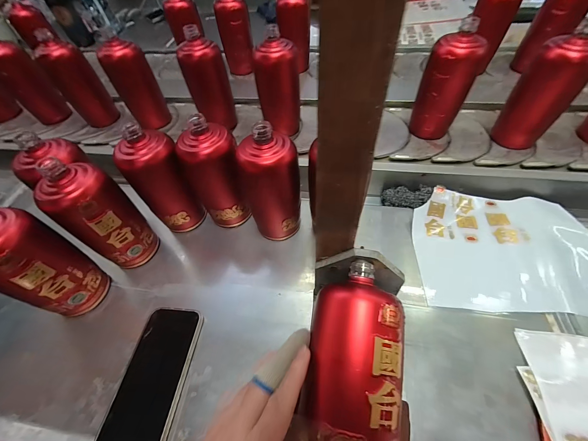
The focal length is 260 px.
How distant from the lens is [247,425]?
192 millimetres

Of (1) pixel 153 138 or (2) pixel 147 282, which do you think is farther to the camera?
(2) pixel 147 282

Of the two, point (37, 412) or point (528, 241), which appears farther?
point (528, 241)

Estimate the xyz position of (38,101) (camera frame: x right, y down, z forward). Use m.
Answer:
(-0.618, -0.288, 0.629)

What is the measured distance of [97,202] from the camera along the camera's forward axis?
0.32 metres

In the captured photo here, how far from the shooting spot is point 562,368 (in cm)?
29.1

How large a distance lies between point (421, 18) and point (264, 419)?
1.23 metres

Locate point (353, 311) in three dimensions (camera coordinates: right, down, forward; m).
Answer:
(0.054, 0.082, 0.234)

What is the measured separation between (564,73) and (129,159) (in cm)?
64.4

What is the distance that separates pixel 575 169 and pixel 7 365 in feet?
3.08

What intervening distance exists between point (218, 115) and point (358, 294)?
47.8 cm

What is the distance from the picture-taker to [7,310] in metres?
0.39

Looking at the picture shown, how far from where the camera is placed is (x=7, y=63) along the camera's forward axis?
22.22 inches

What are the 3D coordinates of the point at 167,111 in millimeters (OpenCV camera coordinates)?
(-301, -257, 615)

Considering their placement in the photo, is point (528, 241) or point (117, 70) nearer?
point (528, 241)

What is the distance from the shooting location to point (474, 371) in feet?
1.00

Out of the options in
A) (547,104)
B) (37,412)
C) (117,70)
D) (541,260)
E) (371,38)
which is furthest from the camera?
(117,70)

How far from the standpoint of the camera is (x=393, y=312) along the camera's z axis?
219 millimetres

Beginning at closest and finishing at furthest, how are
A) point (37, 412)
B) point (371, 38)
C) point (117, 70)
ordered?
1. point (371, 38)
2. point (37, 412)
3. point (117, 70)

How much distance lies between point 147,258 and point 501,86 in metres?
0.84

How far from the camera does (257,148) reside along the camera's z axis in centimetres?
32.7

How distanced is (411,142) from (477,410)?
17.15 inches

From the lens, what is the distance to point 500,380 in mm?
299
